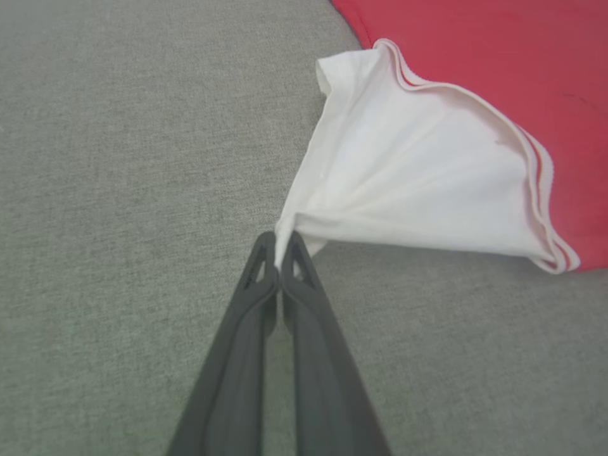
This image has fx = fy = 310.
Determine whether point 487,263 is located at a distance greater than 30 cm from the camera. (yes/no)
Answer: No
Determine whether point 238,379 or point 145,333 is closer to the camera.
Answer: In the depth comparison of point 238,379 and point 145,333, the closer one is point 238,379.
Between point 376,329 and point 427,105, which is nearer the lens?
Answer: Weighing point 427,105 against point 376,329 for camera distance, the nearer is point 376,329.
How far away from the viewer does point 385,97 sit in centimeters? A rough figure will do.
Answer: Relative to the camera, point 385,97 sits at a depth of 16 cm.
